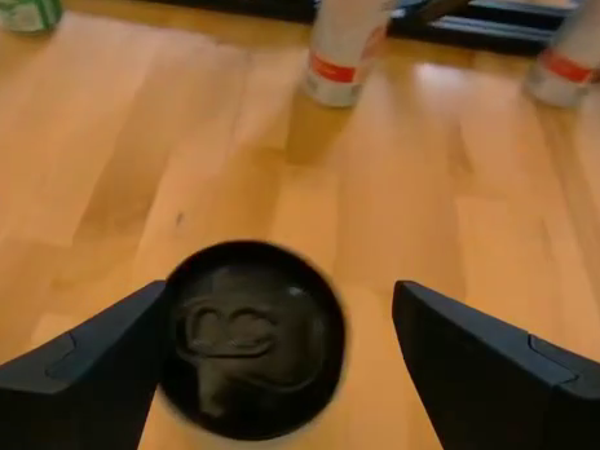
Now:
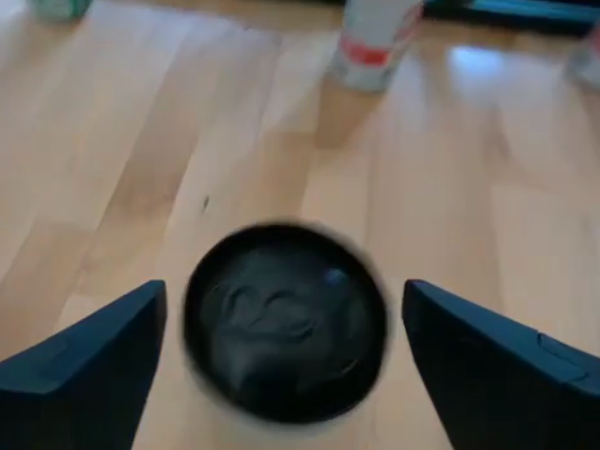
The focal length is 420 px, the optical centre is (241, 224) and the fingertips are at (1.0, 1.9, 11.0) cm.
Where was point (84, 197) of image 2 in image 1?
[55, 214]
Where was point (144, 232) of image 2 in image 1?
[117, 248]
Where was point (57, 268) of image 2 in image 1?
[28, 287]
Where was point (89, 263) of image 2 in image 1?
[61, 281]
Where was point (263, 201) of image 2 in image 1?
[236, 216]
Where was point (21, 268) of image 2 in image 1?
out of view
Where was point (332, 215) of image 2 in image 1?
[304, 229]
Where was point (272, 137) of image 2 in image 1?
[244, 152]
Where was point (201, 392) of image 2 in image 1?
[167, 413]
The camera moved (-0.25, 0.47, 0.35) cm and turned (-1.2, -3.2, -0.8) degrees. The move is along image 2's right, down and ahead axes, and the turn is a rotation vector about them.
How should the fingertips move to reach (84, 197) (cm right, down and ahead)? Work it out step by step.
Same point in image 1: (55, 214)
Lens distortion: small
Corrected for the turn = (55, 214) rotated by (1.2, 3.2, 0.8) degrees = (82, 203)
Disparity in y = 203 − 197 = 6 px, too small to triangulate
Depth by eye ≈ 31.3 cm
Right of the camera = (x − centre x) × depth ÷ focal length = (84 − 241) × 31.3 ÷ 420 = -11.7 cm
Down from the camera = (y − centre y) × depth ÷ focal length = (197 − 224) × 31.3 ÷ 420 = -2.0 cm
Offset = (right, down, depth) − fingertips = (-11.7, -2.0, 31.3) − (1.0, 1.9, 11.0) = (-12.7, -3.9, 20.3) cm
Between the fingers? no
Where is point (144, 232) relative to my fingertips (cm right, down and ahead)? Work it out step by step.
Same point in image 1: (117, 248)
Lens distortion: small
Corrected for the turn = (117, 248) rotated by (1.2, 3.2, 0.8) degrees = (142, 237)
Disparity in y = 237 − 232 = 5 px, too small to triangulate
Depth by eye ≈ 29.8 cm
Right of the camera = (x − centre x) × depth ÷ focal length = (144 − 241) × 29.8 ÷ 420 = -6.9 cm
Down from the camera = (y − centre y) × depth ÷ focal length = (232 − 224) × 29.8 ÷ 420 = 0.6 cm
Offset = (right, down, depth) − fingertips = (-6.9, 0.6, 29.8) − (1.0, 1.9, 11.0) = (-7.9, -1.3, 18.8) cm
Between the fingers? no
